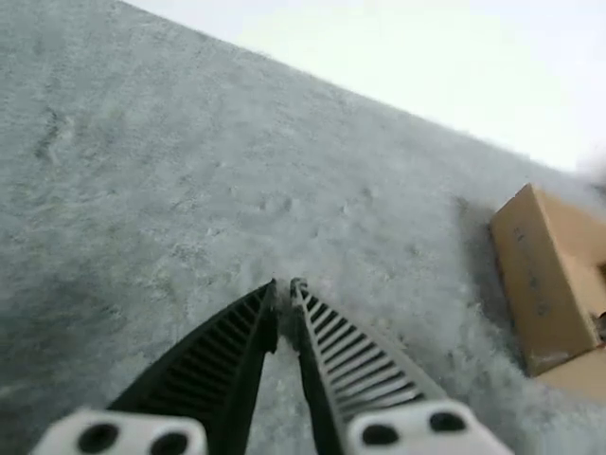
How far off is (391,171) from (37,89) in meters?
0.27

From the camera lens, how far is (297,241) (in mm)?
271

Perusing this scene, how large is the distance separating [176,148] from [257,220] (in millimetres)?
75

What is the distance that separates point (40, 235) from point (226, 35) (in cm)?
27.8

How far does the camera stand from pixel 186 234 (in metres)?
0.24

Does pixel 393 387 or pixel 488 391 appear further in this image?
pixel 488 391

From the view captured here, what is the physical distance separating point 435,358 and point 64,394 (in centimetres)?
18.9

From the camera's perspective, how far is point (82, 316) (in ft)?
0.62

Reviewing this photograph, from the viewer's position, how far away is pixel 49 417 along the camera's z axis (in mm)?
160

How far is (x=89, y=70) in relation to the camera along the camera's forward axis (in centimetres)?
30.2

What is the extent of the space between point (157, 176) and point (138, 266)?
2.69 inches

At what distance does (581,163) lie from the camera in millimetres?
521

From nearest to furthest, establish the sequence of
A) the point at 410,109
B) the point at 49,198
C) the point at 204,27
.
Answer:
the point at 49,198
the point at 204,27
the point at 410,109

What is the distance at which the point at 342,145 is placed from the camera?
36.9 centimetres

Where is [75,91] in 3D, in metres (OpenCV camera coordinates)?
(-0.149, -0.090, 0.282)

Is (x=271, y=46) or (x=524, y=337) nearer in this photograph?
(x=524, y=337)

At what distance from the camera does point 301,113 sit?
0.38 meters

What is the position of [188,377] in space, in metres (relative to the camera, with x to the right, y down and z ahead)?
(-0.024, 0.032, 0.091)

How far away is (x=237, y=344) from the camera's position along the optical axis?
0.339ft

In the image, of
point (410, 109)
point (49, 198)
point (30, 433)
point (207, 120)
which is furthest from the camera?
point (410, 109)

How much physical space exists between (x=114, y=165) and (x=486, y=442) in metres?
0.24

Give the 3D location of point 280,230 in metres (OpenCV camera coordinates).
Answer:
(-0.014, 0.002, 0.271)

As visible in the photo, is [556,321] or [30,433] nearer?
[30,433]
